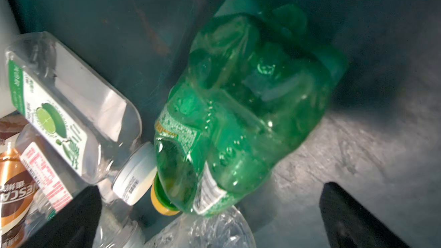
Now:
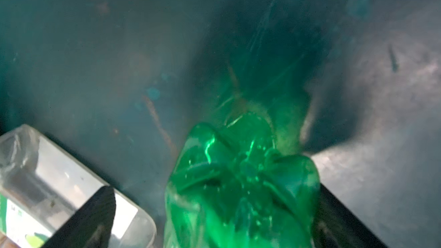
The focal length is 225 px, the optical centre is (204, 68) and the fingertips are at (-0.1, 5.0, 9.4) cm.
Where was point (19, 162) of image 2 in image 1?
[41, 64]
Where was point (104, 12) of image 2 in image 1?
out of view
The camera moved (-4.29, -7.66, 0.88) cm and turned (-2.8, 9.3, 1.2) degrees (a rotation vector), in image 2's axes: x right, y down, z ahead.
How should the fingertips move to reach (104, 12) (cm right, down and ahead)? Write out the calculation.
Match in image 1: out of view, so can't triangulate
Depth by eye ≈ 11.3 cm
Right of the camera ≈ -5.1 cm
Down from the camera ≈ -2.6 cm
From the fingertips = (right, down, depth) − fingertips = (-5.1, -2.6, 11.3) − (-0.1, 5.0, 9.4) = (-5.0, -7.6, 1.9) cm
Between the fingers? no
